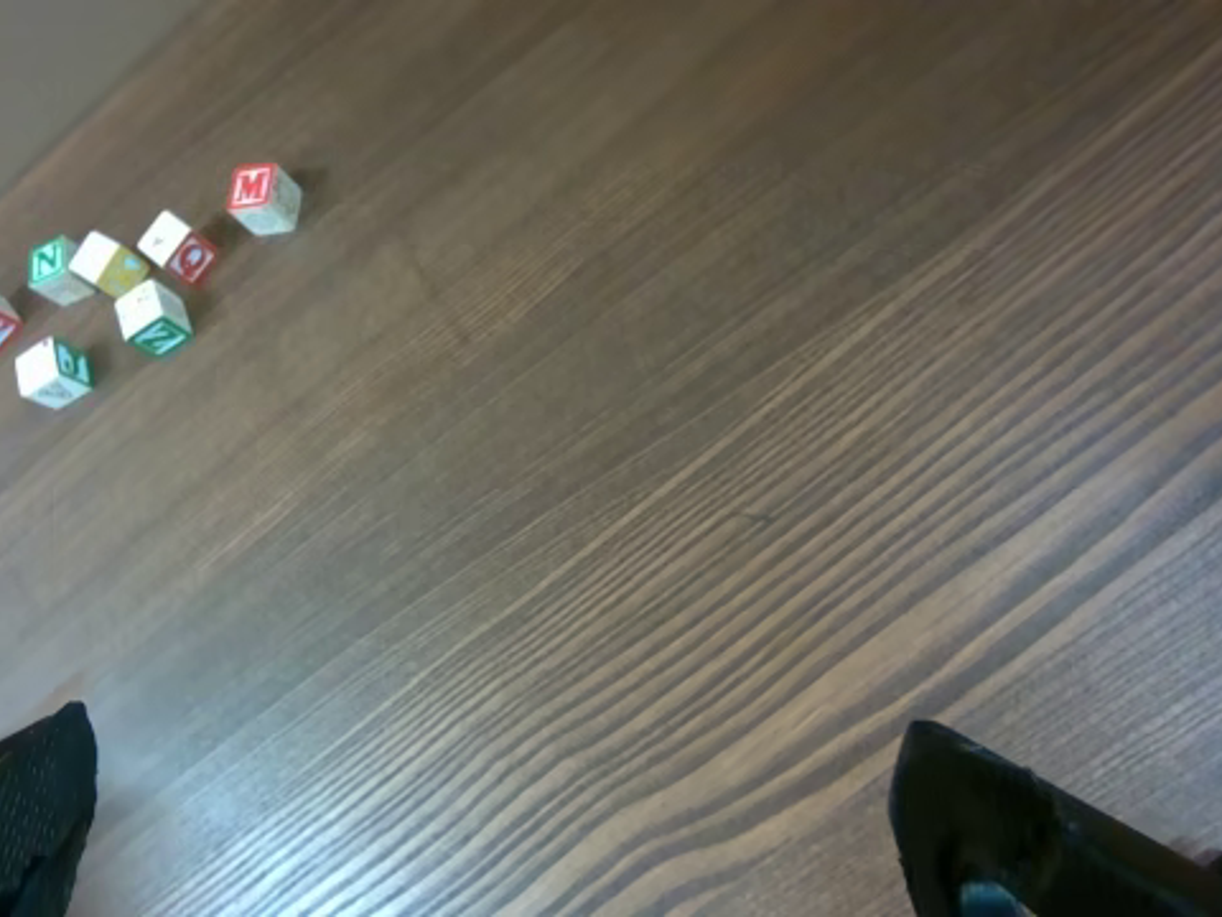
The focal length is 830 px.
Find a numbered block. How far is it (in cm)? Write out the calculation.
Position in the image: (266, 194)
Edge pixels: (258, 232), (271, 164)
Size in the image = √((271 - 258)² + (232 - 164)²) = 69 px
Real size ≈ 4.1 cm
Distance from the camera = focal length × real size / size in the image = 830 × 4.1 / 69 = 49.3 cm
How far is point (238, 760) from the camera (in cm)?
42.2
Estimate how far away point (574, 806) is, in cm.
36.1
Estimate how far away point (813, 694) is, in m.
0.343
